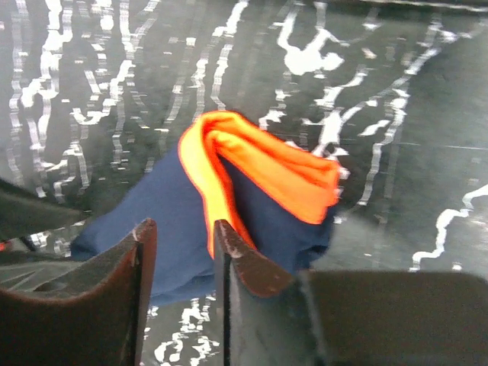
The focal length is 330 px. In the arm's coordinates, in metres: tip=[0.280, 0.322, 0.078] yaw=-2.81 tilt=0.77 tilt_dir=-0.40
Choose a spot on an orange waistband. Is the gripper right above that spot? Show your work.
Orange waistband: pixel (295, 175)
Spot straight below the gripper: (225, 197)
Gap right in the picture: about 0.034 m
Gap up in the picture: about 0.018 m
Picture right, in the arm's axes = (cos(yaw), sin(yaw)) = (cos(-2.81), sin(-2.81)) = (-0.946, -0.326)
Picture up, in the arm's axes = (-sin(yaw), cos(yaw)) = (0.326, -0.946)
Move = gap right * picture right + gap up * picture up = 0.034 * (-0.946, -0.326) + 0.018 * (0.326, -0.946) = (-0.026, -0.028) m
Target = tip + move = (0.280, 0.322) + (-0.026, -0.028) = (0.254, 0.294) m
Distance to move = sqrt((-0.026)^2 + (-0.028)^2) = 0.038 m
Lined up (within 0.02 m)? 0.038 >= 0.02, so no
